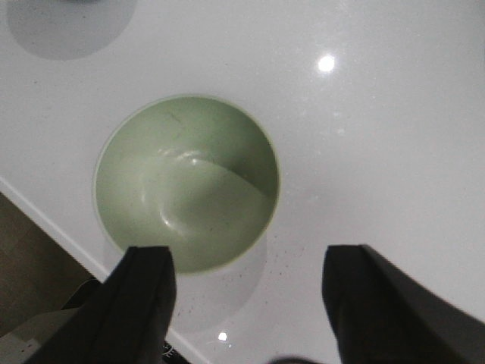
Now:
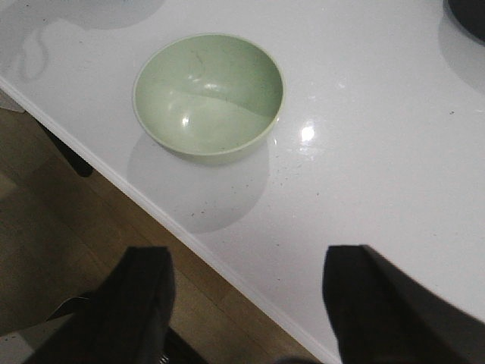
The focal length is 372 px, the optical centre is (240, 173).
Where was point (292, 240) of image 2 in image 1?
[293, 344]
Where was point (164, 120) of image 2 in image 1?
[138, 199]
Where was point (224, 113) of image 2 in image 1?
[211, 179]
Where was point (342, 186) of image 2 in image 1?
hidden
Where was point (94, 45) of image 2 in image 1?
[53, 80]
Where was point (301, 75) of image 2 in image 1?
[306, 115]
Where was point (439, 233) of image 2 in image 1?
hidden
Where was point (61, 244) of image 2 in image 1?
hidden
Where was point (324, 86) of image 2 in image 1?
[336, 131]
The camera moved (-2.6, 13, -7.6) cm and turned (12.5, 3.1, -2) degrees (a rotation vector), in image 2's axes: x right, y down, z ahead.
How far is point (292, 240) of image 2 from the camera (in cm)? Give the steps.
Same point in image 1: (293, 344)
Lens distortion: small
Without the rotation = (293, 344) rotated by (-12.5, -3.1, 2) degrees = (270, 455)
Shift in y = 455 - 240 = 215 px
Pixels from centre = 455 - 173 = 282 px
Depth = (focal length * move down - pixels from centre * move ahead) / shift = (372 * 13 - 282 * (-7.6)) / 215 = (4836 - (-2143.2)) / 215 = 6979.2 / 215 = 32.5 cm
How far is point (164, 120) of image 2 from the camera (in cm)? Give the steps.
Same point in image 1: (138, 199)
Lens distortion: small
Without the rotation = (138, 199) rotated by (-12.5, -3.1, 2) degrees = (109, 280)
Shift in y = 280 - 120 = 160 px
Pixels from centre = 280 - 173 = 107 px
Depth = (focal length * move down - pixels from centre * move ahead) / shift = (372 * 13 - 107 * (-7.6)) / 160 = (4836 - (-813.2)) / 160 = 5649.2 / 160 = 35.3 cm
